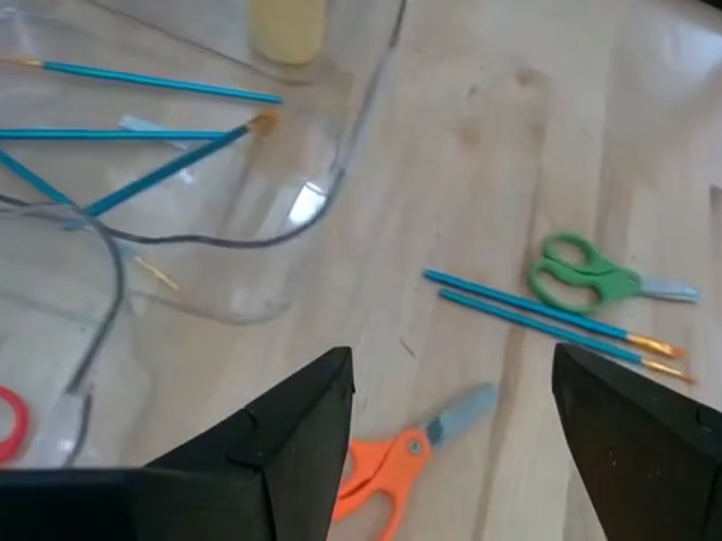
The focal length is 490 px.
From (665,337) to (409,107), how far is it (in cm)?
22.8

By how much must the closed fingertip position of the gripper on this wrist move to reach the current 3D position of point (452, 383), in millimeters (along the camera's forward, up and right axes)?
(151, -41, 29)

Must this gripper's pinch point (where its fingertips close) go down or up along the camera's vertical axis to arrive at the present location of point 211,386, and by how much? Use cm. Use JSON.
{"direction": "down", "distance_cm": 3.6}

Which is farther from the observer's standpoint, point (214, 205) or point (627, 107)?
point (627, 107)

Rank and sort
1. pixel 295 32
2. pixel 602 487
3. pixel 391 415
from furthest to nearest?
pixel 295 32, pixel 391 415, pixel 602 487

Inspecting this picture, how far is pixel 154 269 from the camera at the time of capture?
0.852ft

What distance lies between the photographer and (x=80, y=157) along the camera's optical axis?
11.01 inches

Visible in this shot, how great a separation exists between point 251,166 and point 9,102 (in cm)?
13.4

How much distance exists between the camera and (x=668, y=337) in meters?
0.294

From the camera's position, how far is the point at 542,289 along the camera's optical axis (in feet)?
0.944

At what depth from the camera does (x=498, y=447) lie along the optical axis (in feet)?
0.813

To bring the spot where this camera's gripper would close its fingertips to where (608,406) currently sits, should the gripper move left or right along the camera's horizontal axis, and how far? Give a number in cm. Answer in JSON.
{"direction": "right", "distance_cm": 2.2}

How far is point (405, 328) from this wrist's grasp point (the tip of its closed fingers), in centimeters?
16.1

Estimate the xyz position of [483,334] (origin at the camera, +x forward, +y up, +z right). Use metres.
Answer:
(0.274, -0.037, 0.070)

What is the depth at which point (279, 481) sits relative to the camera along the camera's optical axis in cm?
6.4

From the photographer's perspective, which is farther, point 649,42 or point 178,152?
point 649,42

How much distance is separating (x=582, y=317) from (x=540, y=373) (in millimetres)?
48

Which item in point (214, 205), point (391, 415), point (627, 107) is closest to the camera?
point (391, 415)

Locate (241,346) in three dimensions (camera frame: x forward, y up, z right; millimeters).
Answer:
(250, -38, -59)

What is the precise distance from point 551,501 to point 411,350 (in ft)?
0.345

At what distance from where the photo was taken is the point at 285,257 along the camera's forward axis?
10.81 inches

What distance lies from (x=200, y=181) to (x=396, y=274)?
12.3 cm

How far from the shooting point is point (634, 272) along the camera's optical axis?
30.6 cm

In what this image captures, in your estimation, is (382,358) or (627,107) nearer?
(382,358)

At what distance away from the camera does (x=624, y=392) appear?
0.247 ft

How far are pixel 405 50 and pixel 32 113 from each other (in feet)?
0.788

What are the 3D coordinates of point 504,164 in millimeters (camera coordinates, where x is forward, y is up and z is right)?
(331, 73, 100)
